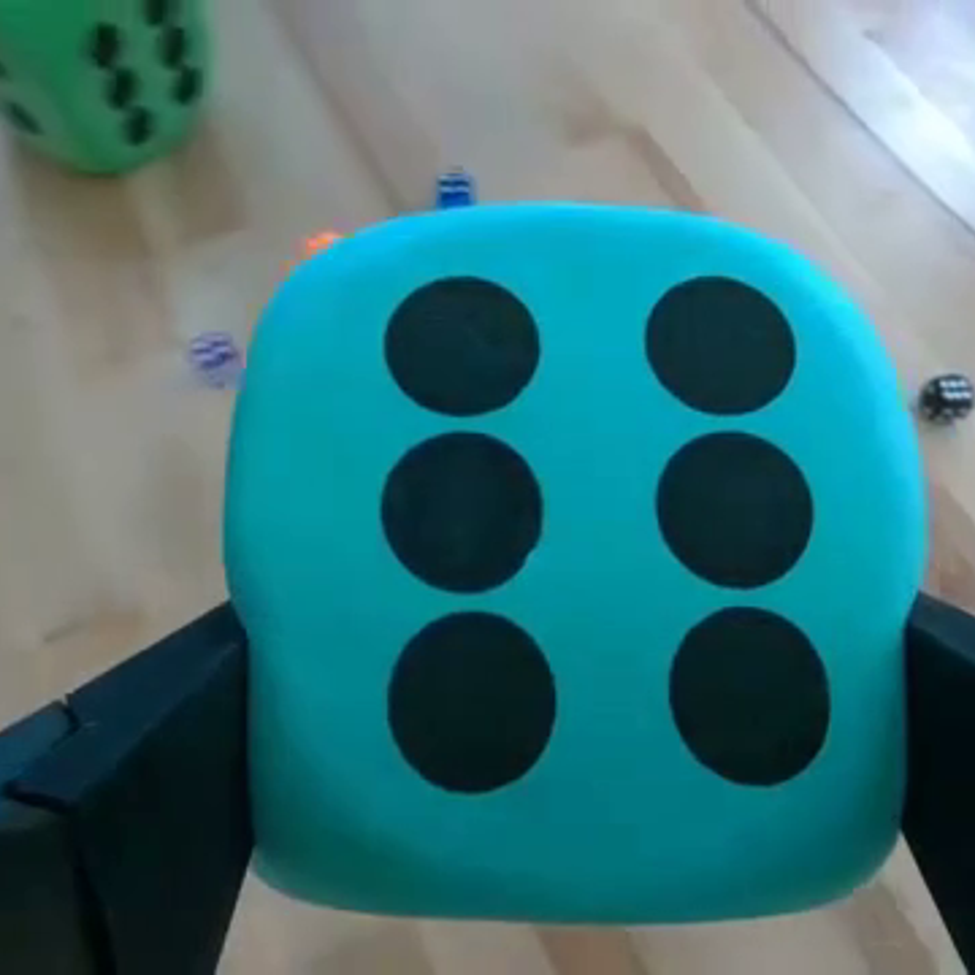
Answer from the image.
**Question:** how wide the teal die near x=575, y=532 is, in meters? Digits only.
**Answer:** 0.073

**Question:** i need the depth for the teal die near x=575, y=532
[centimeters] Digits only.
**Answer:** 9.1

